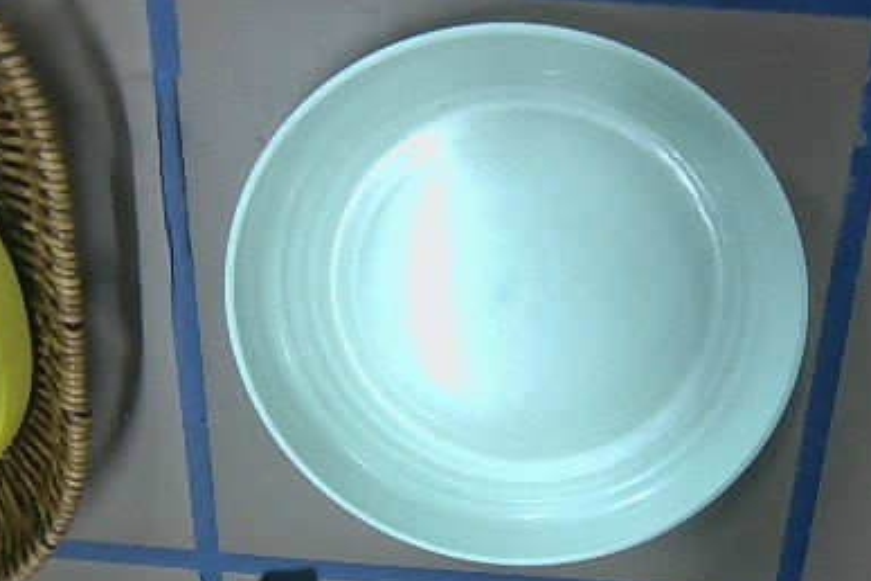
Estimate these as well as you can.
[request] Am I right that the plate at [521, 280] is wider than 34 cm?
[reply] No.
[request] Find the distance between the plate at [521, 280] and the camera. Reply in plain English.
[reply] The distance from the camera to the plate at [521, 280] comes out to 37.1 cm.
